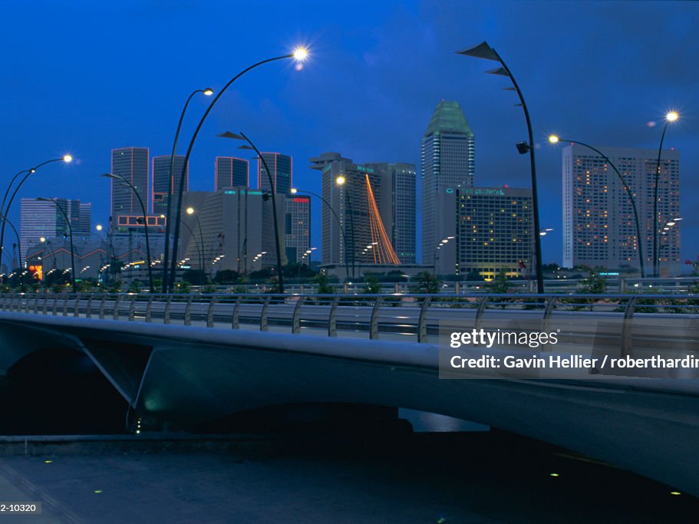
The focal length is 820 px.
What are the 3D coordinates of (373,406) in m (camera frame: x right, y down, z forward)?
(0.84, 5.12, 28.90)

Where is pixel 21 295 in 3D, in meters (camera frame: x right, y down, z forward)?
(-18.47, 1.91, 46.26)

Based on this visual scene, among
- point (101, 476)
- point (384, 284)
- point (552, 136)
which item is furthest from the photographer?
point (384, 284)

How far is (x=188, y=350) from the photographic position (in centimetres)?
2441

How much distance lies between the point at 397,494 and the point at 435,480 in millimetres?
1776

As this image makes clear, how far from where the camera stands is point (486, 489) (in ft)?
61.2

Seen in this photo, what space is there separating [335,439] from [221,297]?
5631mm

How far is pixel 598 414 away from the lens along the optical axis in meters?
11.2

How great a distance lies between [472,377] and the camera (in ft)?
42.9

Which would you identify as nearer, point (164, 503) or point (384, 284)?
point (164, 503)

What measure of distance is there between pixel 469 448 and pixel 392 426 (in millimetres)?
3915

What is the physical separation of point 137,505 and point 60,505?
4.90ft

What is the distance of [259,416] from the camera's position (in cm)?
2910

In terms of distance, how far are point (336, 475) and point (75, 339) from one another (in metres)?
18.8

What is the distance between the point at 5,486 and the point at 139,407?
14.1 meters

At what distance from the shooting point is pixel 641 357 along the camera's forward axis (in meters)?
10.3

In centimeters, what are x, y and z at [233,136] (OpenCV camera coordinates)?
(-461, -500, 3251)

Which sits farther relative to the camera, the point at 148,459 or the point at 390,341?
the point at 148,459

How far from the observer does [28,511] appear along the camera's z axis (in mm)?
15259

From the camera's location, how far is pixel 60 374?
180 feet

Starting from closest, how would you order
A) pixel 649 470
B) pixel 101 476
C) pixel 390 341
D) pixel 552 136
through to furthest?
pixel 649 470, pixel 390 341, pixel 101 476, pixel 552 136

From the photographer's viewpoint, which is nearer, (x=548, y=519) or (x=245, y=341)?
(x=548, y=519)

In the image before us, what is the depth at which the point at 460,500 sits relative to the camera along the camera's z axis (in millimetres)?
17465
